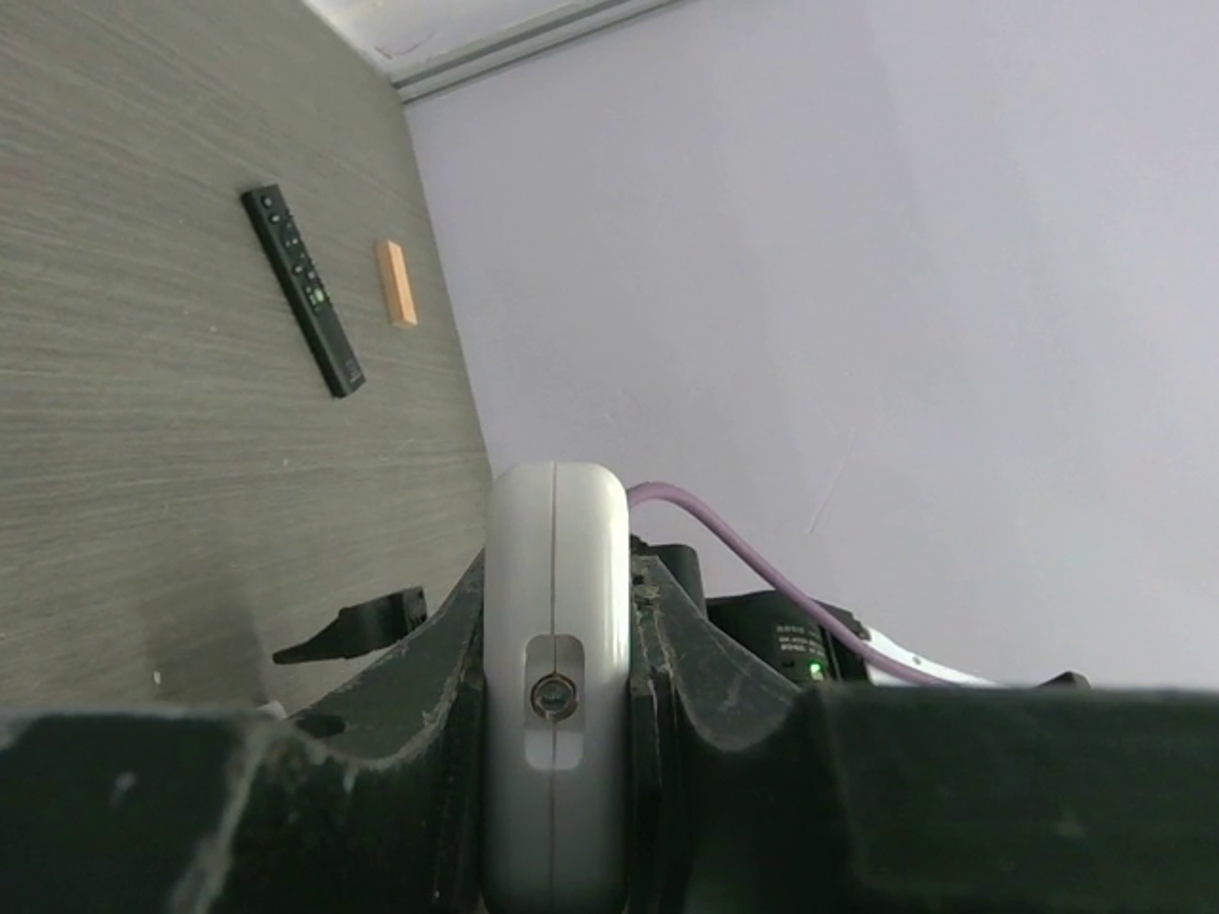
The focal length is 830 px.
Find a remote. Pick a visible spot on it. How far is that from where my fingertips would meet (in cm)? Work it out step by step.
Where the fingertips would meet: at (570, 560), depth ~ 14.9 cm
Remote: at (265, 204), depth ~ 54.9 cm
Ahead = object depth - fingertip depth = 54.9 - 14.9 = 40.0 cm
Right of the fingertips ~ -21.3 cm
Down from the fingertips ~ -18.9 cm
Straight-line distance = sqrt(ahead**2 + right**2 + down**2) = sqrt(40.0**2 + (-21.3)**2 + (-18.9)**2) = 49.1 cm
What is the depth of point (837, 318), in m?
0.839
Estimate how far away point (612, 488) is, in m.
0.096
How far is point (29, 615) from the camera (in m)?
0.322
